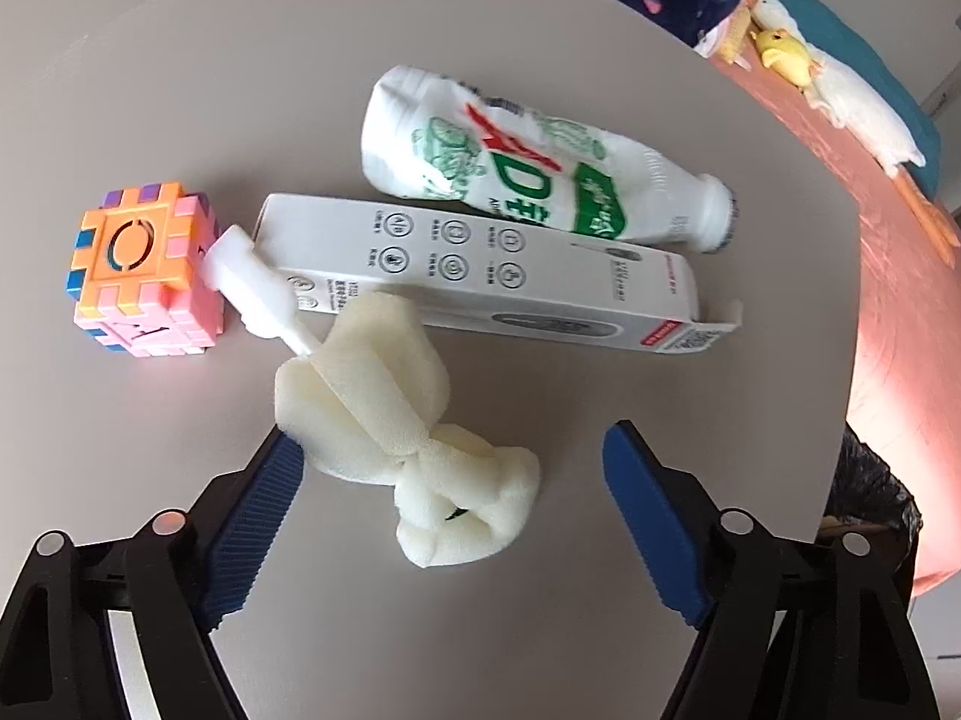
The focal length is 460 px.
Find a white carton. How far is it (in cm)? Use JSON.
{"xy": [488, 275], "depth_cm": 12.9}
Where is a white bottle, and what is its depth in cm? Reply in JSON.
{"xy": [435, 141], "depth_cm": 13.0}
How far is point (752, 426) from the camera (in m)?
0.158
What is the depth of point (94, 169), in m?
0.146
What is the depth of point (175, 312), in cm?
10.0
